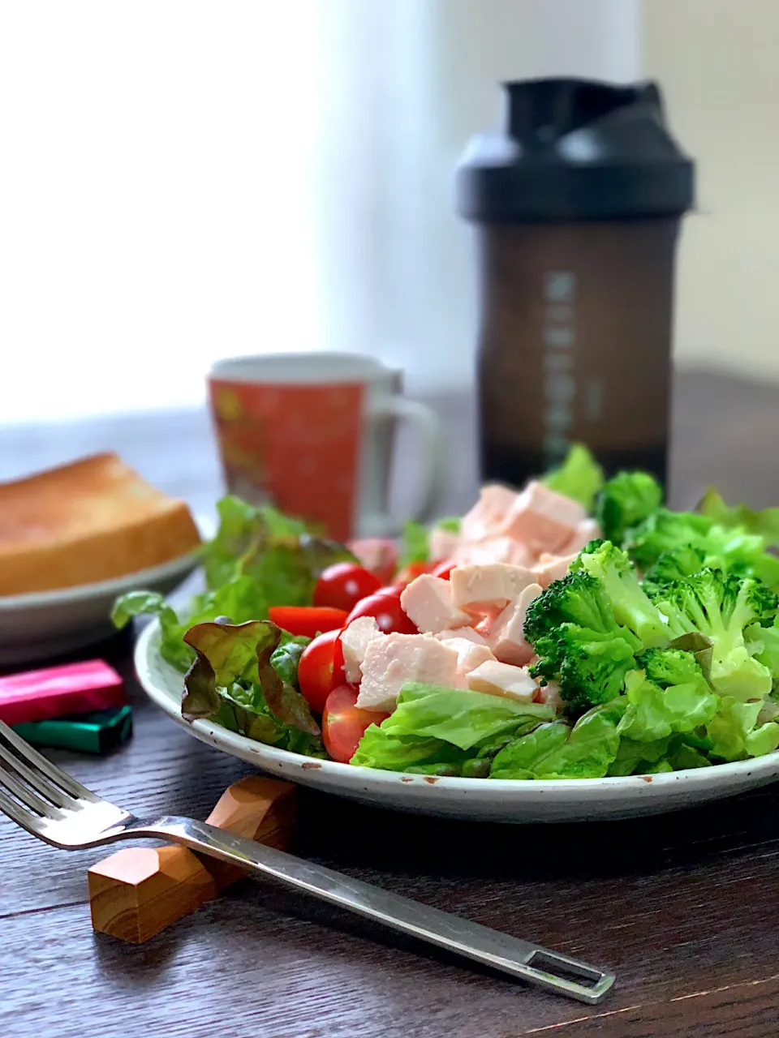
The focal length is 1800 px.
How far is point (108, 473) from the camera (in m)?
0.771
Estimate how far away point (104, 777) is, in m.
0.583
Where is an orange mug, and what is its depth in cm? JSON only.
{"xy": [319, 438], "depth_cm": 79.1}
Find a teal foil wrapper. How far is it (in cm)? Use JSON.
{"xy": [81, 731], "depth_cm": 59.9}
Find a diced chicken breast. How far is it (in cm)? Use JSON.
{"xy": [403, 667], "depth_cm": 52.7}
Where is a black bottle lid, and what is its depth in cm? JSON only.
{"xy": [575, 156], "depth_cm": 75.3}
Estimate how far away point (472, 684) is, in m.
0.528
